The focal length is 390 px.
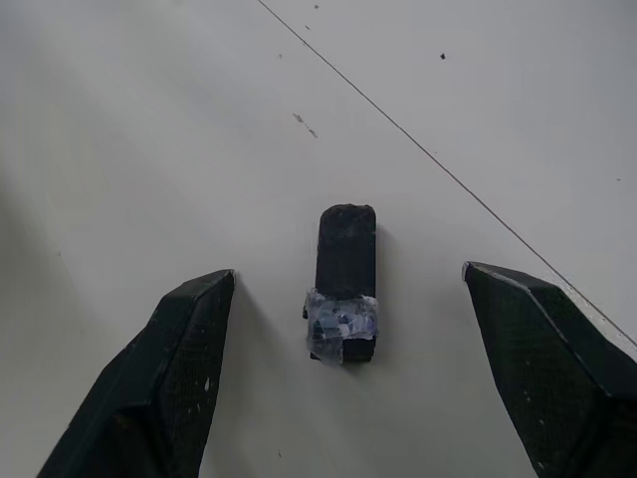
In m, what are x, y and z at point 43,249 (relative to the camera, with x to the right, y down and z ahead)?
(-0.078, 0.003, 0.112)

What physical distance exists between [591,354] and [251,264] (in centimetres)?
7.8

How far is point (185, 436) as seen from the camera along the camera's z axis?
6.7 centimetres

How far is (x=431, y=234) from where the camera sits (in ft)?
0.371

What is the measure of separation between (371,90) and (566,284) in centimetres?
8.9

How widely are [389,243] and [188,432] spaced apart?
70 mm

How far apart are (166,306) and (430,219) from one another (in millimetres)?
77

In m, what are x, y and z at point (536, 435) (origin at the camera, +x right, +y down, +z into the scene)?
(0.041, 0.036, 0.071)

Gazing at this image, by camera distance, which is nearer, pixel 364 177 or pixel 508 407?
pixel 508 407

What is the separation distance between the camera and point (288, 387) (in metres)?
0.095

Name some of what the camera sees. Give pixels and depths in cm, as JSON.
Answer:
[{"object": "small black block", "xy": [346, 265], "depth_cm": 9.4}]

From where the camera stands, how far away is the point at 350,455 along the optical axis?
8.9 centimetres

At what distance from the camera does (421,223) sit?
115mm

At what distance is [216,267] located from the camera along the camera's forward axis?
0.351 ft

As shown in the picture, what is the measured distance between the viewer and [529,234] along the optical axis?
11.3cm

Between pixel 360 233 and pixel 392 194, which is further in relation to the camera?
pixel 392 194

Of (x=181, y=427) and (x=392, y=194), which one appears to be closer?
(x=181, y=427)

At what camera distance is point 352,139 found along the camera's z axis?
0.130m
